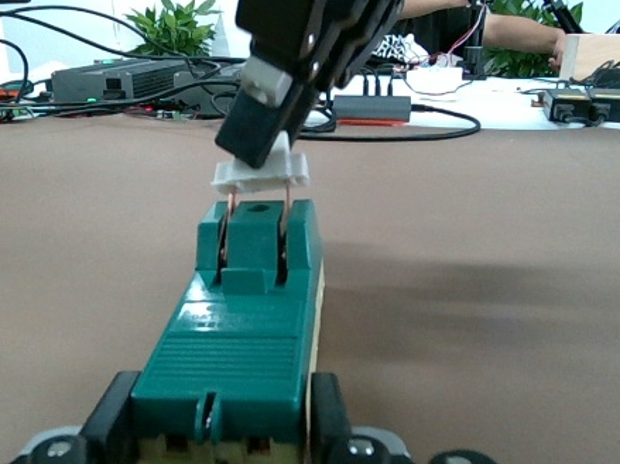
Taking depth into account, the spot at [619, 288] and the spot at [84, 208] are 0.317 m apart.
Checking the spot at [619, 288] against the spot at [30, 375], the one with less depth is the spot at [30, 375].
The range from the camera to the spot at [84, 208] is 0.362 m.
Along the camera's viewing axis, the spot at [538, 412] is 0.184 m out.
The spot at [325, 44] sits 0.204 m from the camera.
The 3D distance between the spot at [441, 450] and the spot at [325, 44] comes to 0.144 m.
The distance of the spot at [30, 375] from the spot at [538, 412] is about 0.176 m.
